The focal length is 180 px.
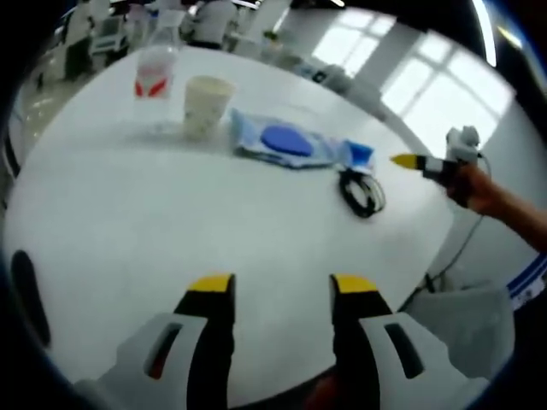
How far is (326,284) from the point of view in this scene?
7.41 inches

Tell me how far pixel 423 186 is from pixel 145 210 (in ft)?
3.84

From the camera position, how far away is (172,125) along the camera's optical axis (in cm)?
22.5

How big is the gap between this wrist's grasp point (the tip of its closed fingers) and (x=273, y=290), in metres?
0.05

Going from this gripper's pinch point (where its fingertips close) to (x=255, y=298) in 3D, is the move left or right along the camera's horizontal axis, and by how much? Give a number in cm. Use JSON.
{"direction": "left", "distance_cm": 2.0}

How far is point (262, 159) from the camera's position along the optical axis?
0.27 meters

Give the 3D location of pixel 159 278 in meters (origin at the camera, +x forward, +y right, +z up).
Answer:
(0.118, -0.102, -0.065)

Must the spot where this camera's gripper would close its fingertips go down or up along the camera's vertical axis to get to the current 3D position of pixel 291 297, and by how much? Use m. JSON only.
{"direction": "down", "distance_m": 0.046}

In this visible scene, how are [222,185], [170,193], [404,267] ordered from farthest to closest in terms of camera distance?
[404,267], [222,185], [170,193]

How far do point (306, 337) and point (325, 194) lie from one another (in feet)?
0.69

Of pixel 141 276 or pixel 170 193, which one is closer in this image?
pixel 141 276

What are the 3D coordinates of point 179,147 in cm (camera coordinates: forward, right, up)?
(20.8, -13.5, 7.1)

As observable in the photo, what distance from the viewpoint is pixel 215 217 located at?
0.18 metres

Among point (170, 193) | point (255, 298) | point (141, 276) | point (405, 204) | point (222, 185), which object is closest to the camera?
point (141, 276)

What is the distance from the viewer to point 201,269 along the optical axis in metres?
0.14

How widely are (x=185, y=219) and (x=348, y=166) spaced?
0.34 m

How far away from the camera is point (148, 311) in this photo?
0.315 ft

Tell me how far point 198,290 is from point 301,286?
120 mm

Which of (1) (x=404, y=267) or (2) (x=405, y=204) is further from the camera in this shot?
(2) (x=405, y=204)

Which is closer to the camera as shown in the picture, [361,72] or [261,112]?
[261,112]

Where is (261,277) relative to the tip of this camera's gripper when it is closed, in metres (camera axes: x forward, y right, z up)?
(0.039, -0.015, -0.023)

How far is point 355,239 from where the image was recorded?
0.846 ft

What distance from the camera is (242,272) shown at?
0.16 meters

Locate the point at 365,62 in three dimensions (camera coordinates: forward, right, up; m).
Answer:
(2.179, 1.441, 2.350)

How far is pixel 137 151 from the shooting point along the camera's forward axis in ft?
0.56

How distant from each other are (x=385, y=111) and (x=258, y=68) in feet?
7.62

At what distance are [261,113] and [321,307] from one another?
374 millimetres
